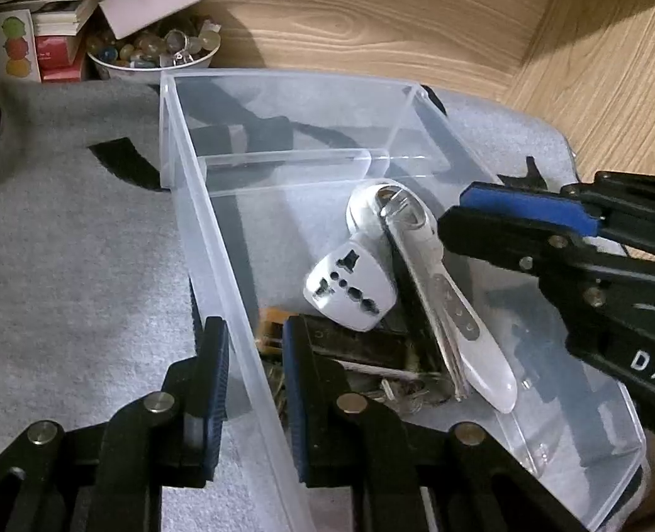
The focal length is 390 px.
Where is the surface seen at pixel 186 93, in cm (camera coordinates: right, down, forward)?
(-6.7, -8.4, 16.6)

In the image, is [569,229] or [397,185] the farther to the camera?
[397,185]

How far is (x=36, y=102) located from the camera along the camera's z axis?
18.2 centimetres

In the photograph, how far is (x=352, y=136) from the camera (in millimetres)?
242

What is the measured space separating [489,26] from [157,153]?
16.34 inches

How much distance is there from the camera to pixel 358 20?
0.338m

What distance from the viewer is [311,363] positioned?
0.318 ft

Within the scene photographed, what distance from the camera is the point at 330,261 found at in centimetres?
16.8

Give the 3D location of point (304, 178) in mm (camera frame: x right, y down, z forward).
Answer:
(-15, -57, 247)

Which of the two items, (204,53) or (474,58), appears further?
(474,58)

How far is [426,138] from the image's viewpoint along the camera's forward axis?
0.753 feet

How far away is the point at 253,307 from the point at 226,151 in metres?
0.091

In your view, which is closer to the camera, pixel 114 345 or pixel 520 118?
pixel 114 345

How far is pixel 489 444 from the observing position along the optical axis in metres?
0.069

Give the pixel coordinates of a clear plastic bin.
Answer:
(196, 178)

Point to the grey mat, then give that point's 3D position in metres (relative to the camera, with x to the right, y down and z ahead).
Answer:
(58, 266), at (-0.134, 0.003, 0.160)

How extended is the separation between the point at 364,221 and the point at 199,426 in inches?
5.79

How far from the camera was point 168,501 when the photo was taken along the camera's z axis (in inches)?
4.87

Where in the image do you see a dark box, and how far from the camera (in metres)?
[353,348], 0.171 metres

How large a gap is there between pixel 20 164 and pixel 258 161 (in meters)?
0.153

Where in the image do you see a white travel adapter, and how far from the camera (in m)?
(347, 282), 0.168 m
